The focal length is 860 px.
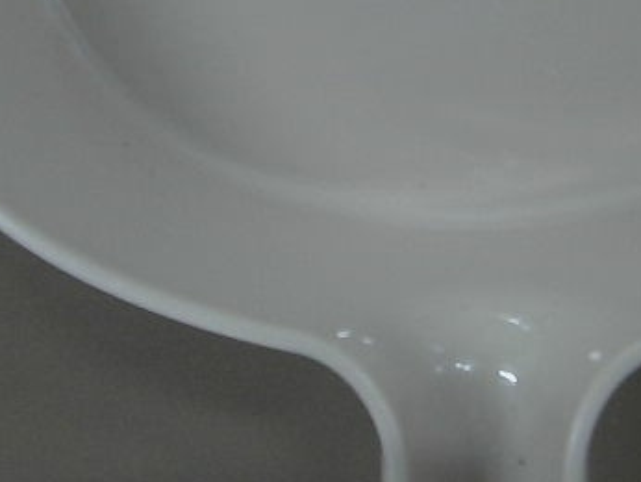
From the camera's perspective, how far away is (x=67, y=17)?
188mm

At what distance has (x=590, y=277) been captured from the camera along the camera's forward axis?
15.2 centimetres

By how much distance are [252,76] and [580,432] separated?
97 mm

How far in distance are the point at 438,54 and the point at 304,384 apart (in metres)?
0.082

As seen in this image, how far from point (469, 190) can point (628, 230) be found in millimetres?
33

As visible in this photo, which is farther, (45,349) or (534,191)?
(45,349)

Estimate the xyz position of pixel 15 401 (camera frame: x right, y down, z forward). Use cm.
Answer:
(-7.2, 3.8, 21.7)

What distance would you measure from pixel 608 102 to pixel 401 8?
0.153 ft

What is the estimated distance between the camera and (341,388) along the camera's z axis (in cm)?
20.3

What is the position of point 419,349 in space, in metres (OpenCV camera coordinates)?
(0.017, 0.019, 0.148)

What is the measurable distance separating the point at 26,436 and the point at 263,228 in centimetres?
9.0

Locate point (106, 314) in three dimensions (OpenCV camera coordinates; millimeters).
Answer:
(-49, 17, 208)

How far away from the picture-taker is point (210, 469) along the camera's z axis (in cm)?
21.3

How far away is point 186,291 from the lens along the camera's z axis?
0.151 metres

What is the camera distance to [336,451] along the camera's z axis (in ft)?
0.677

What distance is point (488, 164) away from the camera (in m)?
0.174

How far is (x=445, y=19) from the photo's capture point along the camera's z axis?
17.3 cm

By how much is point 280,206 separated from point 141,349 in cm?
5.6

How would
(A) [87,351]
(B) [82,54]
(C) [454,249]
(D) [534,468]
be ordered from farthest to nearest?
(A) [87,351] → (B) [82,54] → (C) [454,249] → (D) [534,468]

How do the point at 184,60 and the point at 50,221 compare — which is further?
the point at 184,60

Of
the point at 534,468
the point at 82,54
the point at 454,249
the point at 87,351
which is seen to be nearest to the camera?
the point at 534,468

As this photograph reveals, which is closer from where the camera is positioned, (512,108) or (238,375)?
(512,108)

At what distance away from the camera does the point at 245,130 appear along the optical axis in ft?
0.599
